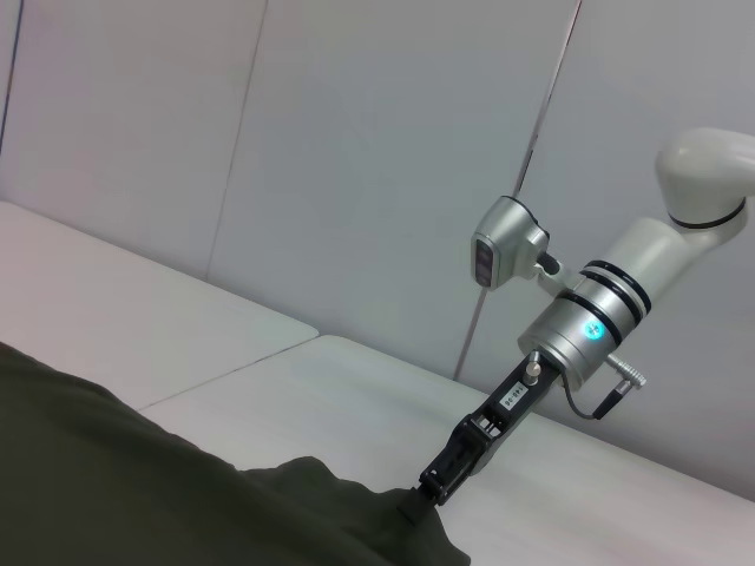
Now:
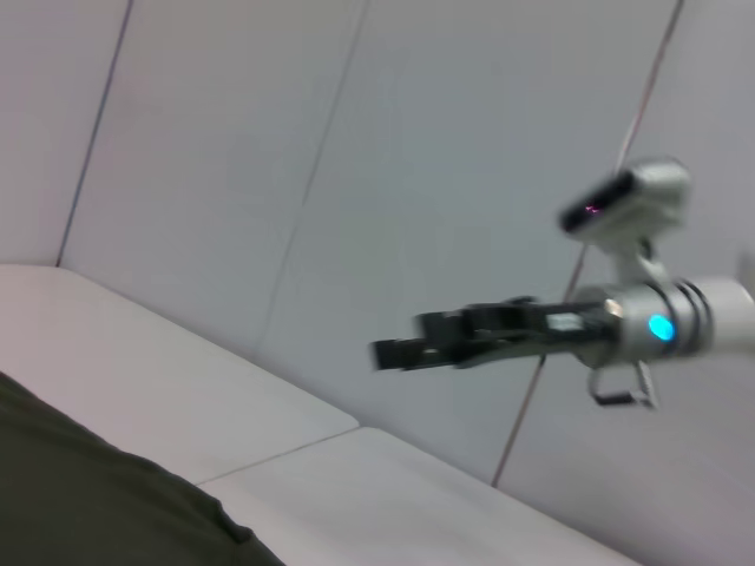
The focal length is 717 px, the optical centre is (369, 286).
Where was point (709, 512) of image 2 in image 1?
[662, 385]
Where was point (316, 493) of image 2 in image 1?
[279, 402]
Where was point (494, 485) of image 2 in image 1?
[456, 378]
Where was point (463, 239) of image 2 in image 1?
[408, 137]
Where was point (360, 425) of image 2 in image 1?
[320, 333]
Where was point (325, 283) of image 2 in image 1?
[271, 194]
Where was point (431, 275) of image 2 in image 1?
[379, 177]
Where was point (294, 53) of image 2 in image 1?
out of view
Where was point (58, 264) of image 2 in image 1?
out of view
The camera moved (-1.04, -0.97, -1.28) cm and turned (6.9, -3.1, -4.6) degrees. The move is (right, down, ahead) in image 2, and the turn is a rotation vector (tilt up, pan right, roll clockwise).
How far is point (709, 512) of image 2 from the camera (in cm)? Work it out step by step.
Match in image 1: (662, 385)
Lens distortion: small
Without the rotation = (662, 385) rotated by (-6.9, 3.1, 4.6) degrees = (704, 505)
Disparity in y = 505 - 512 = -7 px, too small to triangulate
Estimated depth ~ 75.6 cm
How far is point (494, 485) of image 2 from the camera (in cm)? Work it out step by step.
Match in image 1: (456, 378)
Lens distortion: small
Without the rotation = (456, 378) rotated by (-6.9, 3.1, 4.6) degrees = (487, 477)
Disparity in y = 477 - 485 = -8 px, too small to triangulate
Estimated depth ~ 84.7 cm
